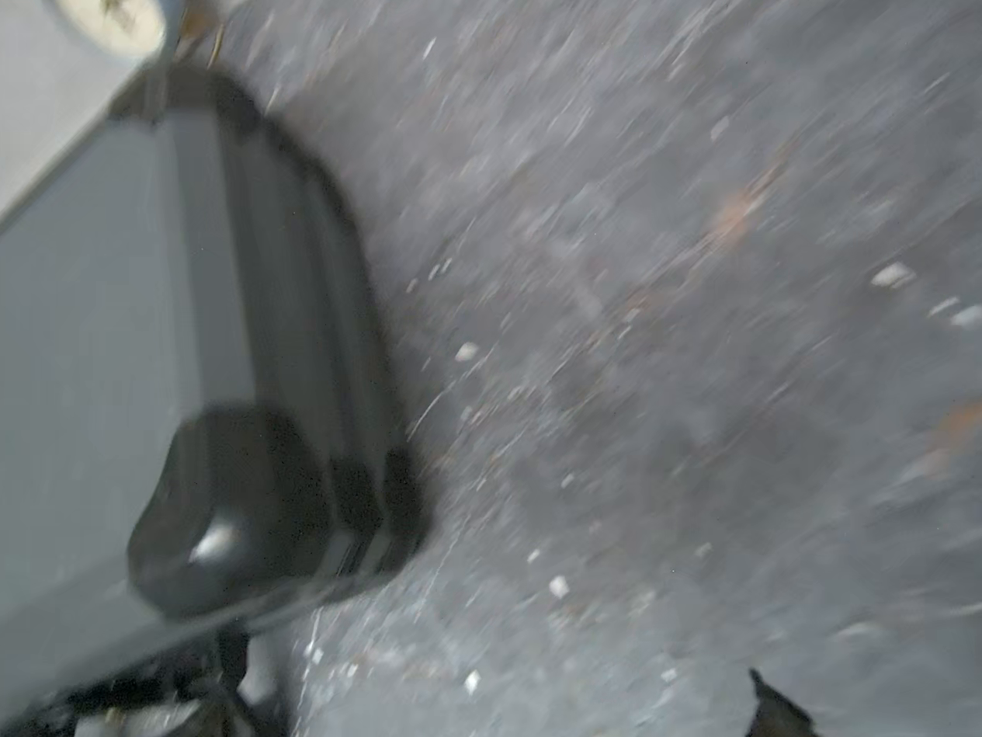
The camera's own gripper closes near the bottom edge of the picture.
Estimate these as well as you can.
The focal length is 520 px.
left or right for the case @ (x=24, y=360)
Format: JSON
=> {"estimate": "left"}
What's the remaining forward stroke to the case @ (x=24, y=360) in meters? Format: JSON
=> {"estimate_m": 0.137}
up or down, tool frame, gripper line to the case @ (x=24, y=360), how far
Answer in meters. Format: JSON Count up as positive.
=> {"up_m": 0.015}
